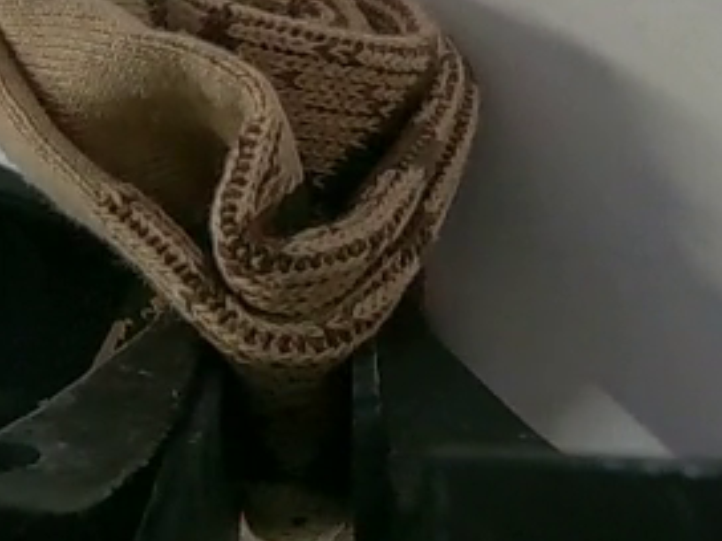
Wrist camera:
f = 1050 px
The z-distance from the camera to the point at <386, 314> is 11.2 centimetres.
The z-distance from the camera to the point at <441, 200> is 12.2 centimetres.
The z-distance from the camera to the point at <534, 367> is 15.5 centimetres.
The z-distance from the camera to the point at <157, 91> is 11.6 centimetres.
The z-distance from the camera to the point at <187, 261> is 10.9 centimetres.
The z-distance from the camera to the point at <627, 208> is 13.2 centimetres.
